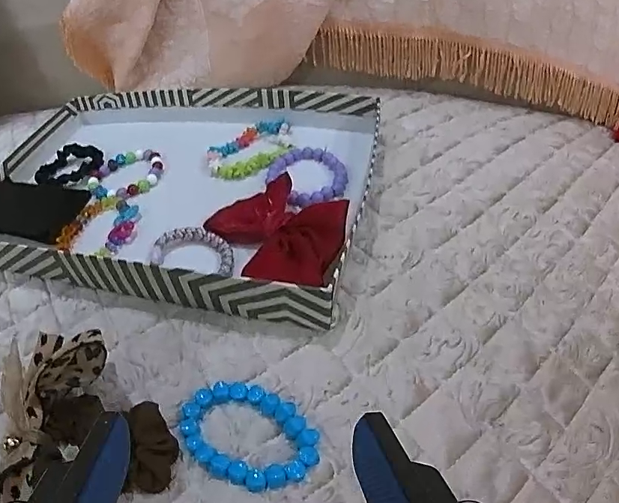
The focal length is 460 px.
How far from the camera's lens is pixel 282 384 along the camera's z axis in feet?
0.764

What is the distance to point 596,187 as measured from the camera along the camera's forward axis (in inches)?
14.08

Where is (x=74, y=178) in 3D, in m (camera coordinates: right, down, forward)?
(-0.204, -0.070, 0.368)

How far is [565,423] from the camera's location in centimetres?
20.6

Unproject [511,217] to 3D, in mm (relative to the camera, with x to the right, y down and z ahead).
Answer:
(153, -28, 325)

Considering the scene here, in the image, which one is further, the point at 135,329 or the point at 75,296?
the point at 75,296

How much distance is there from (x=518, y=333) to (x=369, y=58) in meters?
0.320

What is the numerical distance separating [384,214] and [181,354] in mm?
171

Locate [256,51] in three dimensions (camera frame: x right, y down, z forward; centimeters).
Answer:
(-4.9, -21.4, 45.8)

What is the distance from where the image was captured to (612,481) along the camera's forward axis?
0.178 meters

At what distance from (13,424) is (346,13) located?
1.471 feet

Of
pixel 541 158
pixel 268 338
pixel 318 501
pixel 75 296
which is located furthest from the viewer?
pixel 541 158

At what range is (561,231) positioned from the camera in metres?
0.314

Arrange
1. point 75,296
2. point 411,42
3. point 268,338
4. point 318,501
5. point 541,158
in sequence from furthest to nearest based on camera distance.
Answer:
point 411,42
point 541,158
point 75,296
point 268,338
point 318,501

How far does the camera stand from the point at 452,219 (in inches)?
12.78

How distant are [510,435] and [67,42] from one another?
1.864 ft

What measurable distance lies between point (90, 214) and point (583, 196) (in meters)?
0.409

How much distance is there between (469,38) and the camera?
422 millimetres

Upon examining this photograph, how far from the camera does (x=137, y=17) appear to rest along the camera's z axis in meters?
0.451

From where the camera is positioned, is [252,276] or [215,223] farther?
[215,223]

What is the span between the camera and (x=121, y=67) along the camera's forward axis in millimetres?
500

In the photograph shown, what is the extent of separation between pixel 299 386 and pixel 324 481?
54mm
